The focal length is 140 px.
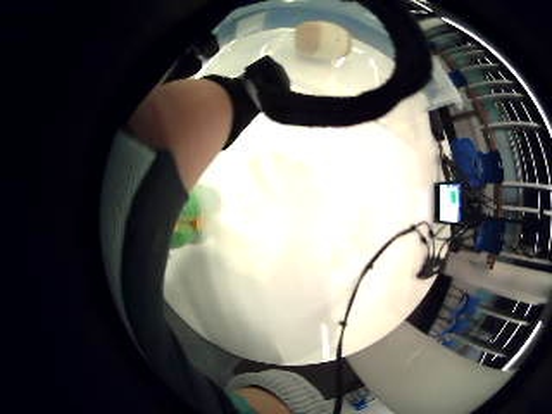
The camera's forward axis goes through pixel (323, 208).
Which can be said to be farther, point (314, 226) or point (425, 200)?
point (425, 200)

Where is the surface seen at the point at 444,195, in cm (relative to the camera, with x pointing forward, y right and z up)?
(31.4, 35.3, 3.8)

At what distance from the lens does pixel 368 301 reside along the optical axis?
0.799ft

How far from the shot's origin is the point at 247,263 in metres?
0.165

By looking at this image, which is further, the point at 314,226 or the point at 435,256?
the point at 435,256

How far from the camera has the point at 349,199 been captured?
21.7cm

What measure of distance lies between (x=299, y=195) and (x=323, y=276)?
0.128 m

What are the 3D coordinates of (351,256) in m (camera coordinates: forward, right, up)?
(0.219, 0.044, -0.077)

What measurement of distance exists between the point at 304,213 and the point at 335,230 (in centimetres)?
5.3

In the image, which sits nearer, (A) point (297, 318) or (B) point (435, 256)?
(A) point (297, 318)

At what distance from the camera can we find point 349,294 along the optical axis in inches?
8.70

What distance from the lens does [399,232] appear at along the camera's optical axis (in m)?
0.265

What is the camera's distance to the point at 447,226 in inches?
14.58

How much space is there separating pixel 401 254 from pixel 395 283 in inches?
2.87

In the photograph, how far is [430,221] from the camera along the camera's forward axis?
324 mm

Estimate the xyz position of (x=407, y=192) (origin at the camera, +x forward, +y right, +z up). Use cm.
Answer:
(27.3, 18.5, 3.6)

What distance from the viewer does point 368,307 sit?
244 millimetres

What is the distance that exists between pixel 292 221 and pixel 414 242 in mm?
292

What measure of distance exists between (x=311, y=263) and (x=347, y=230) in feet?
0.244

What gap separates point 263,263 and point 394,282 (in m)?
0.277

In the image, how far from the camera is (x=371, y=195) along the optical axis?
23.3 cm
